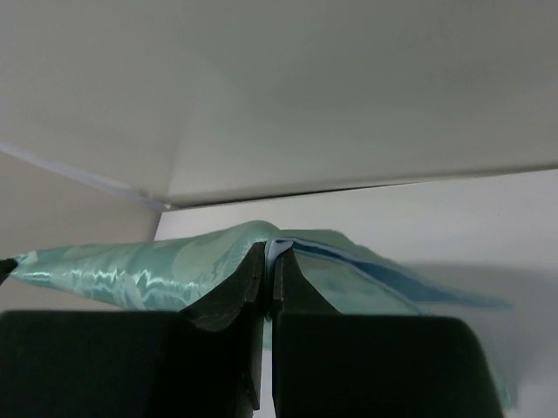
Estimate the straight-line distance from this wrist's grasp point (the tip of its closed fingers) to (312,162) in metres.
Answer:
0.41

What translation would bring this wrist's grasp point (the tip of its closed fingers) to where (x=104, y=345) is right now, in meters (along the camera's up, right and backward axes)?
(0.006, -0.011, 0.118)

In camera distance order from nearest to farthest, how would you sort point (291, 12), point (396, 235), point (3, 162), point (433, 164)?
point (291, 12) < point (433, 164) < point (396, 235) < point (3, 162)

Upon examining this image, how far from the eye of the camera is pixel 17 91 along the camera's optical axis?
0.47m

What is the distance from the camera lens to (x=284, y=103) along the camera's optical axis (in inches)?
15.75

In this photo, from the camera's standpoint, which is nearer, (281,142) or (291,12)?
(291,12)

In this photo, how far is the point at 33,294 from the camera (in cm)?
78.1

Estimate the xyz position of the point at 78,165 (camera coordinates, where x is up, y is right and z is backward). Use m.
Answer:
(0.096, -0.482, -0.782)

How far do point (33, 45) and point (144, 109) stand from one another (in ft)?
0.44

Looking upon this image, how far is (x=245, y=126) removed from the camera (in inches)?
18.43

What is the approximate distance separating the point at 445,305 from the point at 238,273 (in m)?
0.41

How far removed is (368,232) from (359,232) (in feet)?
0.05

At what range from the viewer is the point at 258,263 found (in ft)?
0.38

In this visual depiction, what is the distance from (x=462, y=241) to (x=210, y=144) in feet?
1.30

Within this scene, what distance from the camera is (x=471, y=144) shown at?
0.42 metres

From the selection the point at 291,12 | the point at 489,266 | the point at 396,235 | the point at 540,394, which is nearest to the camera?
the point at 291,12

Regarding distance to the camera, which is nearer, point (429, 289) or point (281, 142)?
point (429, 289)

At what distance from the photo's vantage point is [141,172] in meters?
0.75

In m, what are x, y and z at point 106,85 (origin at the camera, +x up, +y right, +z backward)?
(0.151, -0.225, -0.425)

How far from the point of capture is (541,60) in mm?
277

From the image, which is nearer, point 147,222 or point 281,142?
point 281,142

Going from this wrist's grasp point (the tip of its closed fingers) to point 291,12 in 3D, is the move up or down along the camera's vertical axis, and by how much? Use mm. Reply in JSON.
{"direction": "up", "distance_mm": 175}

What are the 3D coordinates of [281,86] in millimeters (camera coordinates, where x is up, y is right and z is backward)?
(129, -6, -369)

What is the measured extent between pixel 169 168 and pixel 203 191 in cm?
12.4

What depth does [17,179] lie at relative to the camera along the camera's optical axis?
0.77 metres

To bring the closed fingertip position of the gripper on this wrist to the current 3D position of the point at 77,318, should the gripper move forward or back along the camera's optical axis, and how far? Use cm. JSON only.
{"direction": "back", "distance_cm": 11.6}

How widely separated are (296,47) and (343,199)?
1.126ft
